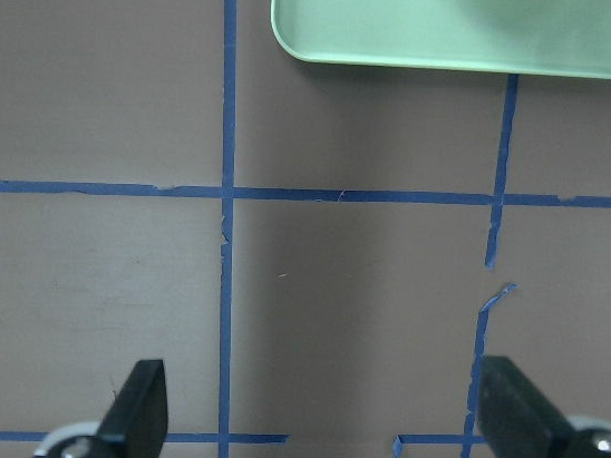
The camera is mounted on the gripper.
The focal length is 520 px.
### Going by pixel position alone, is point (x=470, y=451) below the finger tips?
Yes.

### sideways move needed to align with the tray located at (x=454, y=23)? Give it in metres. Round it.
About 0.12 m right.

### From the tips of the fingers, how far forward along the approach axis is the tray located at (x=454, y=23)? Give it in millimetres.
Roughly 312 mm ahead of the tips.

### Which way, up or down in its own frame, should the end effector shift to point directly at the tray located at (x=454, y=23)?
Go up.

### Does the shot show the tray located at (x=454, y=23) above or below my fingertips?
In the shot, the tray located at (x=454, y=23) is above the fingertips.

